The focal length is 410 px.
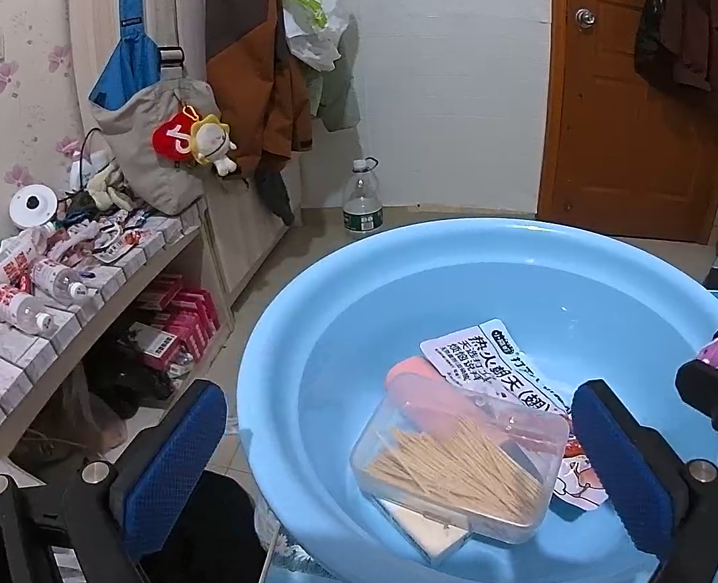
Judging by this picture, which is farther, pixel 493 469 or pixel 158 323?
pixel 158 323

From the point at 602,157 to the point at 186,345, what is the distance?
1.592m

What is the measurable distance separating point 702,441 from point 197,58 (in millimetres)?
1069

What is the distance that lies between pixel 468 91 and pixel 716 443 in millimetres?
1498

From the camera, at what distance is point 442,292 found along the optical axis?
27.8 cm

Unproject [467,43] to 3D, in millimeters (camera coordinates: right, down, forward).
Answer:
(377, -893, 1260)

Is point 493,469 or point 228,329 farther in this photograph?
point 228,329

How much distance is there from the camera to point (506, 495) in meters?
0.165

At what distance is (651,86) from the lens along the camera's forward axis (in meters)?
1.139

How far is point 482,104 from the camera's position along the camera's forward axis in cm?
138.0

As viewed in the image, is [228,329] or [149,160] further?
[228,329]

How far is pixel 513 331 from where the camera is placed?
28.1cm

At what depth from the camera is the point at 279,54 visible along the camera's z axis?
852 mm

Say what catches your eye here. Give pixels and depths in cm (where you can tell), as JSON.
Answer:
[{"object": "cluttered tiled shelf", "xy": [31, 291]}, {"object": "light blue basin", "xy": [333, 291], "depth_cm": 23.7}, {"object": "white printed packet", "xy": [487, 359], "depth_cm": 26.2}]

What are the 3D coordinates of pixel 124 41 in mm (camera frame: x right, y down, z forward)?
(-562, -557, 711)

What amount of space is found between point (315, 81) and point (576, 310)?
107.9cm

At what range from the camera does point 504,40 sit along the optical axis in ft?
4.001

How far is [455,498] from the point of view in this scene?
16.6 cm
